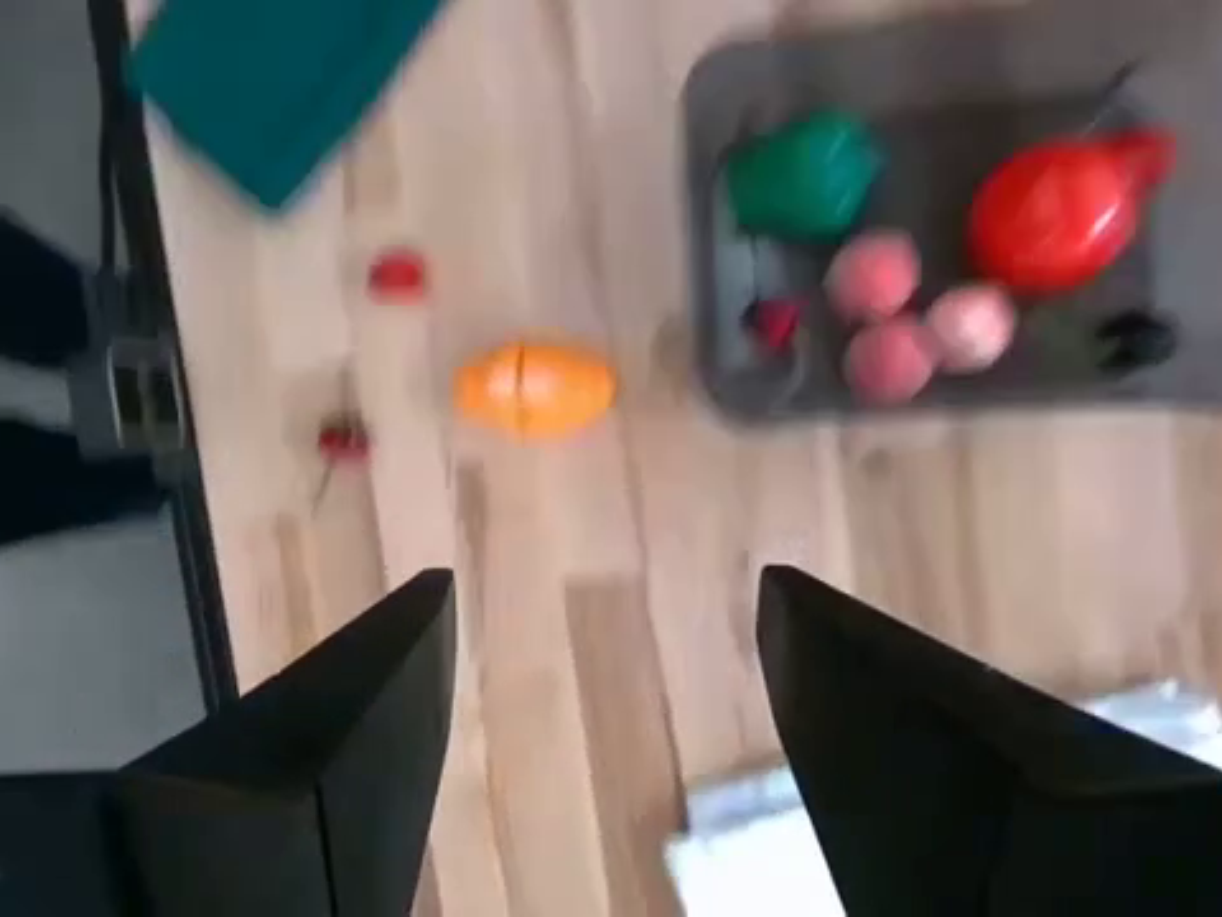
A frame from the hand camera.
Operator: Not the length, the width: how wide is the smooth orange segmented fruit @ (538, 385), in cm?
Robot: 4.0 cm.
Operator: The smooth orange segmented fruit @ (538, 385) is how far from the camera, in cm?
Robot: 35.7 cm.
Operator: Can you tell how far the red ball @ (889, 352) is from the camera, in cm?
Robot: 33.1 cm.
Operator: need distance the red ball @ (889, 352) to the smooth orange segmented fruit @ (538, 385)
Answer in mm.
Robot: 144 mm.
